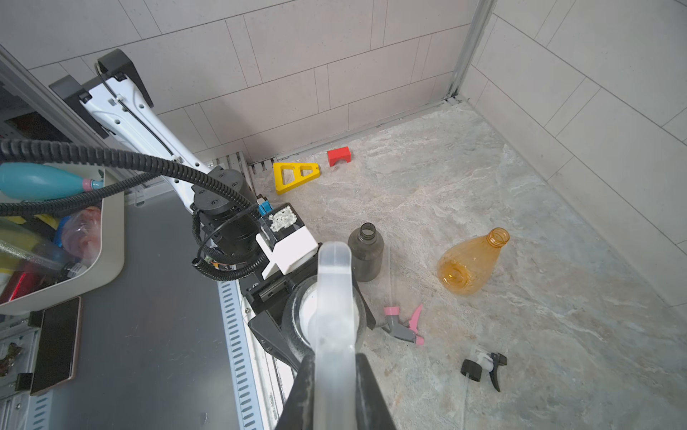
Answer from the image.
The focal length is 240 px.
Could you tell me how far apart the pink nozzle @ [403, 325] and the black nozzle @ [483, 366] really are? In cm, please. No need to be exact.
16 centimeters
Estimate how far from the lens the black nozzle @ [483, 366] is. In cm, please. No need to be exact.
45 centimeters
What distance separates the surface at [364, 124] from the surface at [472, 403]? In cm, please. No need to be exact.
74 centimeters
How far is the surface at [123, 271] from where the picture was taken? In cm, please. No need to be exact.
57 centimeters
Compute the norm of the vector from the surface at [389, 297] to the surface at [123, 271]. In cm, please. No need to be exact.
62 centimeters
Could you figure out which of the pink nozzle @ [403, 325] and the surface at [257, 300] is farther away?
the pink nozzle @ [403, 325]
